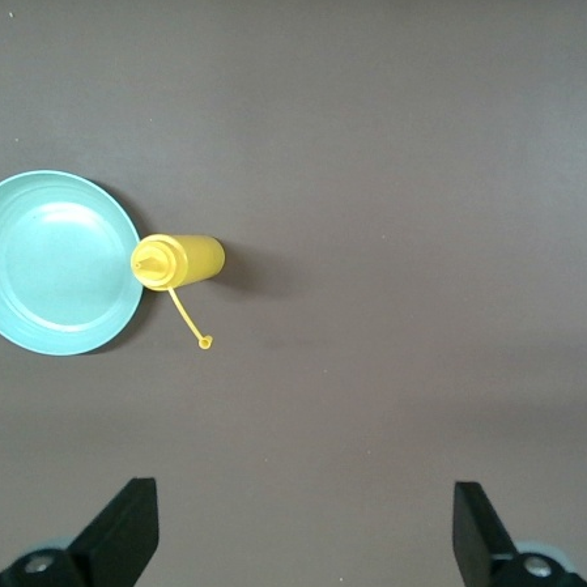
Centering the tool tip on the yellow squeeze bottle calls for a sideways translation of 13.0 centimeters left.
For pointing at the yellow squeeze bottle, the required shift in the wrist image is up.
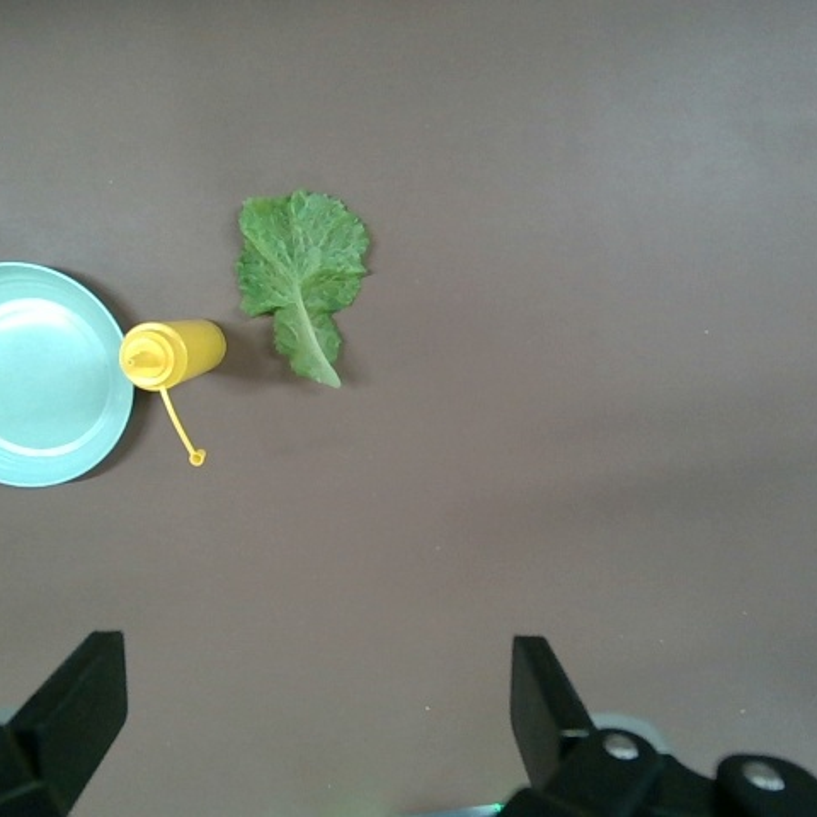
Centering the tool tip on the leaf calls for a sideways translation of 4.2 centimeters left.
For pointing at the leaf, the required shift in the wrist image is up.
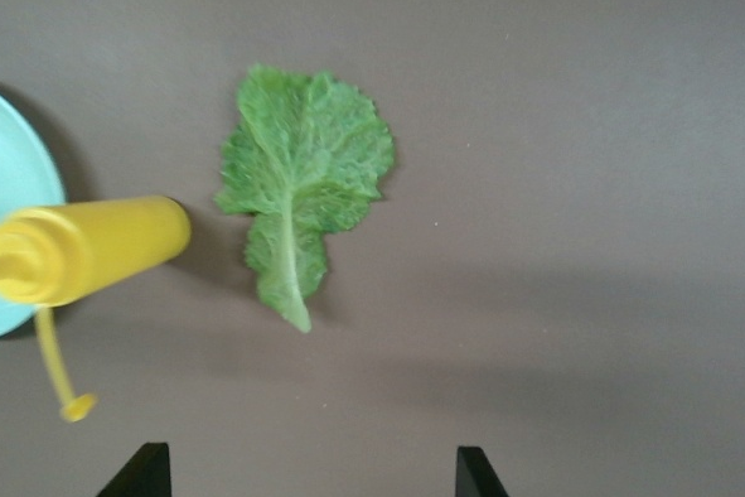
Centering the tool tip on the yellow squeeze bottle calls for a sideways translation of 12.0 centimeters left.
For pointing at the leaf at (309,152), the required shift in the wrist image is up.
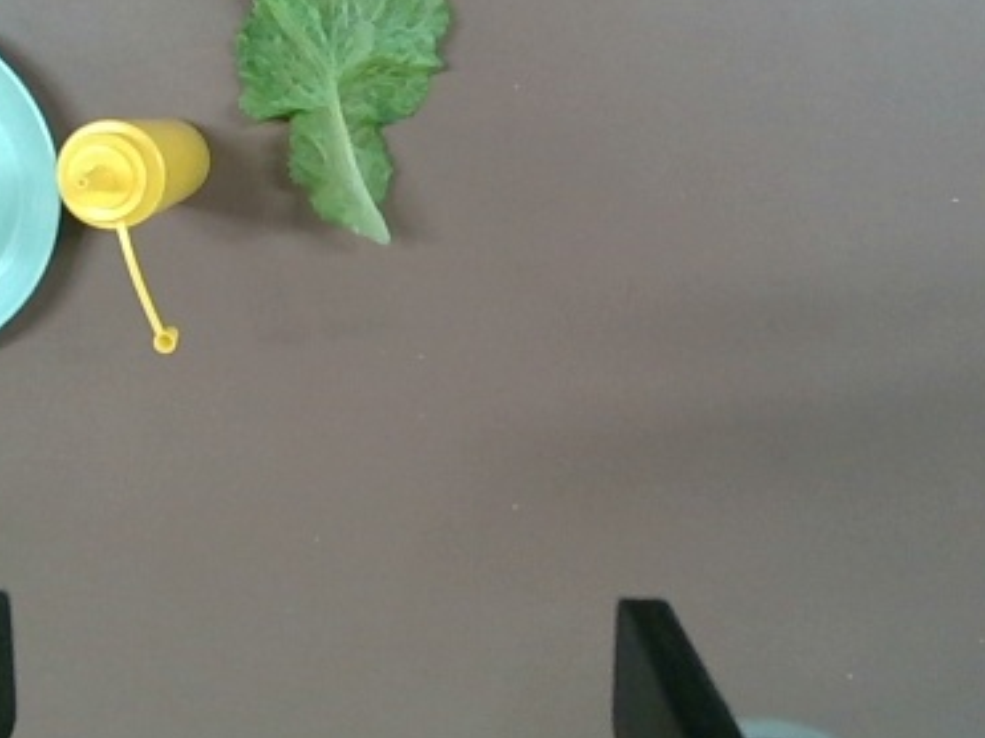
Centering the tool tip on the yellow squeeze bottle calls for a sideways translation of 10.0 centimeters left.
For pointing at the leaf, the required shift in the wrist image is up.
